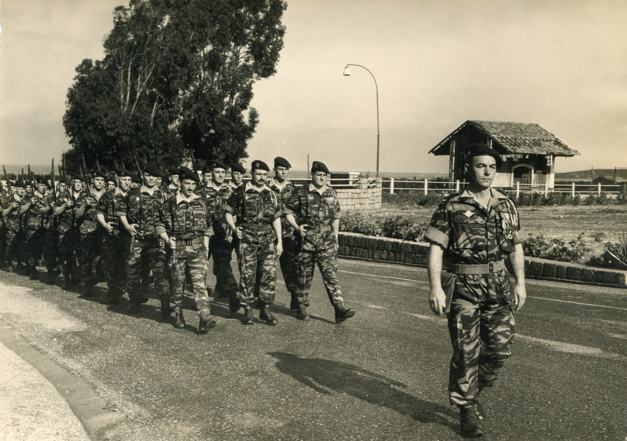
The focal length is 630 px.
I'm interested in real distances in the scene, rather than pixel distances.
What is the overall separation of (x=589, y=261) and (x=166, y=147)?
3322 centimetres

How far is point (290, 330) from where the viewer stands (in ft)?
24.3

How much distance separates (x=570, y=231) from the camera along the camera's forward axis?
17.5m

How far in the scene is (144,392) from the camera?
210 inches

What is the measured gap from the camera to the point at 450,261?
4531mm

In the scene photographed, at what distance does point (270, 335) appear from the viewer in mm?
7215

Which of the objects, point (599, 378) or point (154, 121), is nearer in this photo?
point (599, 378)

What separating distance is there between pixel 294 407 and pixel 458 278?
64.3 inches

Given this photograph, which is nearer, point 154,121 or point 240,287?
point 240,287

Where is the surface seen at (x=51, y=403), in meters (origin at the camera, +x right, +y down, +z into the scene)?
(-2.05, 1.44, 4.97)

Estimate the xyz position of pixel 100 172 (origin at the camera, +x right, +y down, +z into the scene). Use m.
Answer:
(-3.40, -0.76, 10.14)

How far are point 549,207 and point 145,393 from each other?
26385 mm

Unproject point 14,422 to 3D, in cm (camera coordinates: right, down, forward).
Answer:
(-214, 145, 454)

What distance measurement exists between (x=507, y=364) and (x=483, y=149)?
99.8 inches

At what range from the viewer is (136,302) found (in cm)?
862

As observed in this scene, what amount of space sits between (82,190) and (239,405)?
709 cm

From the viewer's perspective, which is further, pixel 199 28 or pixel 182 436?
pixel 199 28

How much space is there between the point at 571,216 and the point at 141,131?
89.5ft

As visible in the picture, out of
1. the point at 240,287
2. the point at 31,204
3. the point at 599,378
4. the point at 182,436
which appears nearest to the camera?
the point at 182,436

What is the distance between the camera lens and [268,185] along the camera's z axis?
336 inches

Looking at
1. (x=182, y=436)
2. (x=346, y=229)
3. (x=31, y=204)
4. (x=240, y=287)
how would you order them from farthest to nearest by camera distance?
1. (x=346, y=229)
2. (x=31, y=204)
3. (x=240, y=287)
4. (x=182, y=436)

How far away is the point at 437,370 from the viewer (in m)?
5.79

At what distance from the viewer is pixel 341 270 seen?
12.8 meters
